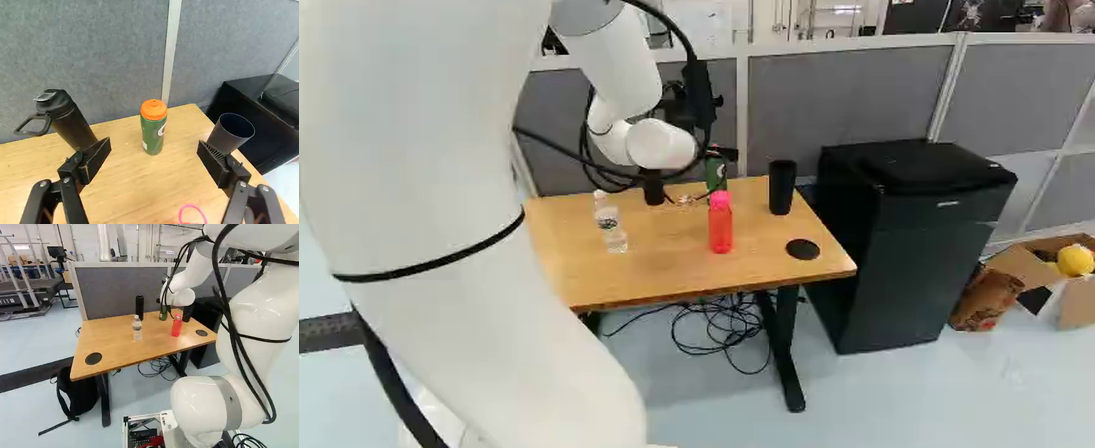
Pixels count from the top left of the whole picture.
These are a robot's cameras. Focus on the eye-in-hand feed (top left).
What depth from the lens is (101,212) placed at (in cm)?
29.0

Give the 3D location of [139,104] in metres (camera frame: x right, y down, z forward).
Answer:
(-0.071, -0.059, 0.559)

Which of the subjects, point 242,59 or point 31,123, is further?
point 242,59

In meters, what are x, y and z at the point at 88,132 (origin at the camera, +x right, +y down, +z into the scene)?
(-0.203, 0.051, 0.346)

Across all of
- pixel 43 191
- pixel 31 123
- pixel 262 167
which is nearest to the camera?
pixel 43 191

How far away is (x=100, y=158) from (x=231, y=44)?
0.669m

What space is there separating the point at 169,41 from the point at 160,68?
10.0 centimetres

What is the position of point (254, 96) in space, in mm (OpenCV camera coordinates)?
(477, -93, 518)

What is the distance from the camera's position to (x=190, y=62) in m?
0.487

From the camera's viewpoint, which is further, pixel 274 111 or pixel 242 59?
pixel 242 59

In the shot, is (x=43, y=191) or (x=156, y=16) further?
(x=156, y=16)

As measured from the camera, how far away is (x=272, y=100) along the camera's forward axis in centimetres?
46.2

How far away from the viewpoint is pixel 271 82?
635 mm

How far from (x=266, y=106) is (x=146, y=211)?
2.023ft

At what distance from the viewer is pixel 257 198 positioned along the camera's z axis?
9.6 cm

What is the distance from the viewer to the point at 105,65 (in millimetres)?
388

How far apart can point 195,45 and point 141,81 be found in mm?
259

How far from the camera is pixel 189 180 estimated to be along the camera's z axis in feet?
1.157

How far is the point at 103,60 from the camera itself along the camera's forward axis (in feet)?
1.235

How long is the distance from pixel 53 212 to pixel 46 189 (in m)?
0.024

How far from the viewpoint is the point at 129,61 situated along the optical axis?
15.97 inches

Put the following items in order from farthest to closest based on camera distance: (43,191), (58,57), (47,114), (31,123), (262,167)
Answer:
1. (262,167)
2. (31,123)
3. (58,57)
4. (47,114)
5. (43,191)

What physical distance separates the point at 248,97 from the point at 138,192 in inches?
24.13
